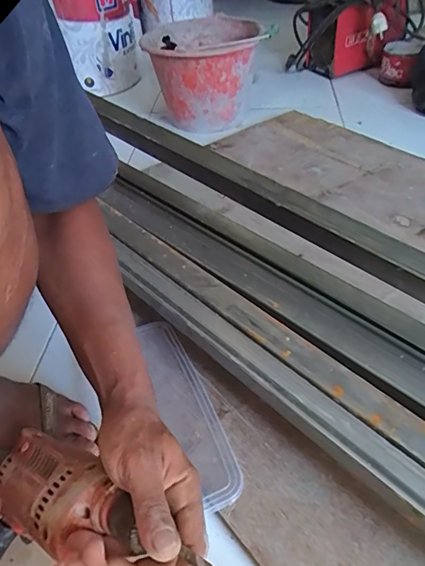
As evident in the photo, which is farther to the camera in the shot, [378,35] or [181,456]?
[378,35]

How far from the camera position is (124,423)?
0.324 metres

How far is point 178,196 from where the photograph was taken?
743 mm

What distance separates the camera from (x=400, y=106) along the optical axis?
1.132m

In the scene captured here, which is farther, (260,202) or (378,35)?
(378,35)

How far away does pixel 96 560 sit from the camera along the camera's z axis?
0.890 feet

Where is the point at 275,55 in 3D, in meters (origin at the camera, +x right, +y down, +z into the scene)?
(0.213, -0.768, 1.454)

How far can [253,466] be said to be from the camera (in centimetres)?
45.2

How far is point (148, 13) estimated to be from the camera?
1520 mm

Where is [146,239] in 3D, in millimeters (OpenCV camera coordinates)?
(-90, -60, 586)

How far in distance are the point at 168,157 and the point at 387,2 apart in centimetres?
100.1

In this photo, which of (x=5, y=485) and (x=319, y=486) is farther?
(x=319, y=486)

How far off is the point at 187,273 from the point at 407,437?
0.296 meters

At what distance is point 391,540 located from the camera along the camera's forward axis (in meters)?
0.395

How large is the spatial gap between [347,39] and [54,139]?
1146mm

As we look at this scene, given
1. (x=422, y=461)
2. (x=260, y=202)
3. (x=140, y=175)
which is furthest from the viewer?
(x=140, y=175)

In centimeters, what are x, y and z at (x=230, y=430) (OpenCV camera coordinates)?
(2.0, 16.6, 48.5)

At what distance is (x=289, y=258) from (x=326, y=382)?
0.230 meters

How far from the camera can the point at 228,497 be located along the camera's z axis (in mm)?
430

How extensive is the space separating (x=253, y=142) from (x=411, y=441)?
774 mm

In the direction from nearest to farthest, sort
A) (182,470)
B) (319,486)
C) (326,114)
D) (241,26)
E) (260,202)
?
(182,470)
(319,486)
(260,202)
(241,26)
(326,114)

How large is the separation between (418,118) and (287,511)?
103.0 centimetres

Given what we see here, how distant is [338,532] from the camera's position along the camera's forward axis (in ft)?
1.316
